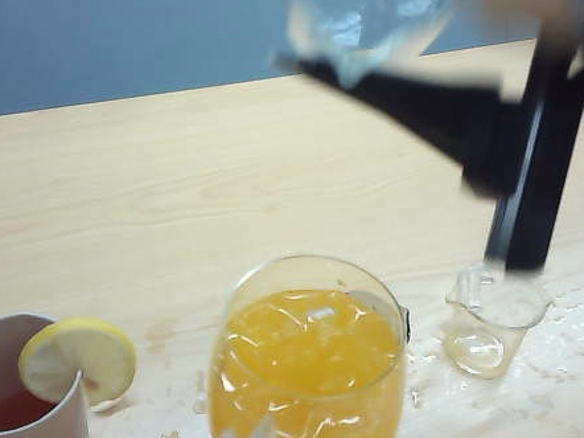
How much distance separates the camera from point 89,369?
0.315 meters

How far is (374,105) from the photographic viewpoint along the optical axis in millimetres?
186

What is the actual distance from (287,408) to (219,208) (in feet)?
1.167

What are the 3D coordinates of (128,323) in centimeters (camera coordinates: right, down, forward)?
(-12.3, 7.9, 45.0)

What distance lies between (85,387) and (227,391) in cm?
13.2

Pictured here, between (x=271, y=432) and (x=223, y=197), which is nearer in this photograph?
(x=271, y=432)

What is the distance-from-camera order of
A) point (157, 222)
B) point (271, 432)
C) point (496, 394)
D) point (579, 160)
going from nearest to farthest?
point (271, 432) → point (496, 394) → point (157, 222) → point (579, 160)

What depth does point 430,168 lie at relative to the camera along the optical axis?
2.032 ft

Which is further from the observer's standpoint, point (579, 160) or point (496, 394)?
point (579, 160)

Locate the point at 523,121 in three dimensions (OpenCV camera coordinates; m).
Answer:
(0.064, -0.027, 0.168)

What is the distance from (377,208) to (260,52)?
0.976ft

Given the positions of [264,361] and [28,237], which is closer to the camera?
[264,361]

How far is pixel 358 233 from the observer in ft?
1.770

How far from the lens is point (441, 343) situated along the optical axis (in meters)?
0.451

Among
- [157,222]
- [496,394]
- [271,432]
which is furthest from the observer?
[157,222]

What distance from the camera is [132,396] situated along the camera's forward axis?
15.92 inches

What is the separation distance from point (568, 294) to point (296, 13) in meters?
0.409

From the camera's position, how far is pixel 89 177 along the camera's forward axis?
576 millimetres

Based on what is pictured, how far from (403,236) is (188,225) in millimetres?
194

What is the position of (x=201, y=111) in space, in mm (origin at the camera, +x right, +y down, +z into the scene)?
(-101, -120, 675)

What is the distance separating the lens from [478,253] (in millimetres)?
529

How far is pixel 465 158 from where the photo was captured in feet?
0.577

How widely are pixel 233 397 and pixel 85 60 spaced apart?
1.862 feet
